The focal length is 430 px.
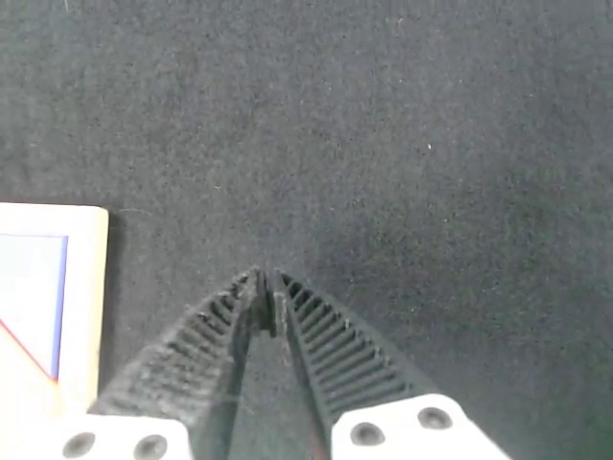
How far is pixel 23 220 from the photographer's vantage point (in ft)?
0.499

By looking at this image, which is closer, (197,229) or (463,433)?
(463,433)

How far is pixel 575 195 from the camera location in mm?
158

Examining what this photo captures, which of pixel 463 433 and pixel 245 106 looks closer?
pixel 463 433

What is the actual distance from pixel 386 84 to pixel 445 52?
25 mm

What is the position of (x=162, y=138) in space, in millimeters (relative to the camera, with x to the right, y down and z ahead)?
(-51, -31, 161)

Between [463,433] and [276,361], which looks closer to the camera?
[463,433]

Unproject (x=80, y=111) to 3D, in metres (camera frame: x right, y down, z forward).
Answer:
(-0.081, -0.041, 0.162)

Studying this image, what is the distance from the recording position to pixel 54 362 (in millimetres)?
148

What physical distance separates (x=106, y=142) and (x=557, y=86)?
6.59 inches

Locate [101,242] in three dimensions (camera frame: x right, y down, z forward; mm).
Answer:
(-71, 7, 156)

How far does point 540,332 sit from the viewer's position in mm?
155

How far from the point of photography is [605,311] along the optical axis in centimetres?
15.5

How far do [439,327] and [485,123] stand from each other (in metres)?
0.076

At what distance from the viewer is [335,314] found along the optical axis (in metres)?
0.108

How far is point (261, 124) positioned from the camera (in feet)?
0.529

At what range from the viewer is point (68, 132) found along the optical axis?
0.161 metres

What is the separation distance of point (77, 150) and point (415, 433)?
14.7cm

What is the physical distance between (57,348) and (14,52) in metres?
0.111

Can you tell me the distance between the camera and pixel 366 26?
6.42 inches

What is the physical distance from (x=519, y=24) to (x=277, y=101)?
3.72 inches
